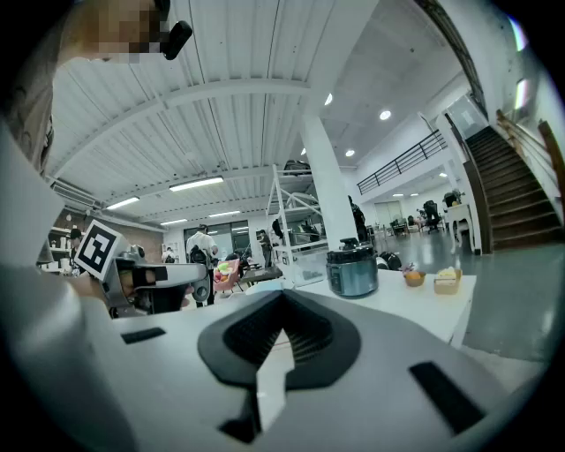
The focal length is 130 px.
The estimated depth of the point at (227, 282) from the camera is 273cm.
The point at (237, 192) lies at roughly 417cm from the camera.
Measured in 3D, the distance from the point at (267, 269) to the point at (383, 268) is 190cm.
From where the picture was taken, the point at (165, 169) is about 214cm away.
